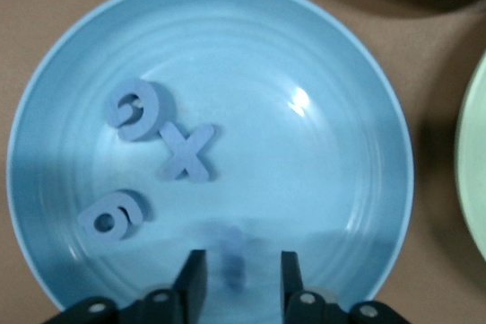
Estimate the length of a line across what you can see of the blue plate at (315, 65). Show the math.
Actual size ~ 19.2 cm
Edge pixels: (26, 88), (401, 245)
Size in the image = sqrt((401 - 26)**2 + (245 - 88)**2) = 407 px
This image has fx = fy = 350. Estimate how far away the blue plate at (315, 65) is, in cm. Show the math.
Depth = focal length * actual size / size in the image = 350 * 19.2 / 407 = 16.5 cm
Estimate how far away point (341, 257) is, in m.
0.187
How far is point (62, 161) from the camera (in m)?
0.178
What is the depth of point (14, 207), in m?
0.165
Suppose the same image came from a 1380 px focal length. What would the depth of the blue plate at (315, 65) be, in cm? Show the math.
Depth = focal length * actual size / size in the image = 1380 * 19.2 / 407 = 65.1 cm
